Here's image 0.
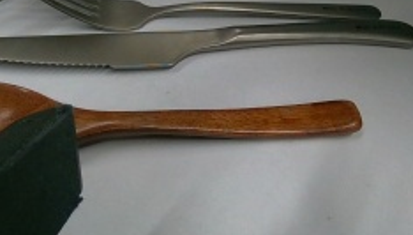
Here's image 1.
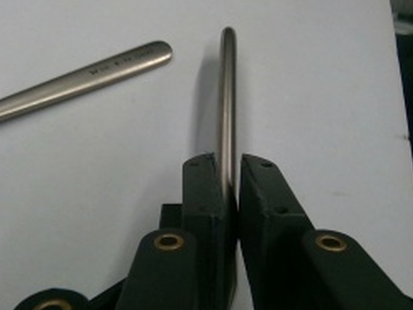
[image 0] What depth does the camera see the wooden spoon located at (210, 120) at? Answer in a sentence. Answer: The wooden spoon located at (210, 120) sits 14.7 centimeters from the camera.
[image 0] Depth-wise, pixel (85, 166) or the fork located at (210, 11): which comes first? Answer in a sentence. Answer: Checking pixel (85, 166) against the fork located at (210, 11), the one with less depth is pixel (85, 166).
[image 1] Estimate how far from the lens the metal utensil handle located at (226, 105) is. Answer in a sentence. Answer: The depth of the metal utensil handle located at (226, 105) is 13.9 centimeters.
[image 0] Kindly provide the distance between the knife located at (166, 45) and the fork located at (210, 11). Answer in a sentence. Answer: Between the knife located at (166, 45) and the fork located at (210, 11), the distance is 3.5 centimeters.
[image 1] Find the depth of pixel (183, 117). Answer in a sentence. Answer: The camera sees pixel (183, 117) at a depth of 14.5 centimeters.
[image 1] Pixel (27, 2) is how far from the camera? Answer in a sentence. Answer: Measured from the camera, pixel (27, 2) is 16.9 centimeters away.
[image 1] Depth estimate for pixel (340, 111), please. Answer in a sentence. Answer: Looking through the camera, pixel (340, 111) is about 15.6 centimeters away.
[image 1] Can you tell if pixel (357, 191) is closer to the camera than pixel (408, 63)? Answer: yes
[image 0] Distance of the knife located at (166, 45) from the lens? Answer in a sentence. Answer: The z-distance from the camera to the knife located at (166, 45) is 17.4 centimeters.
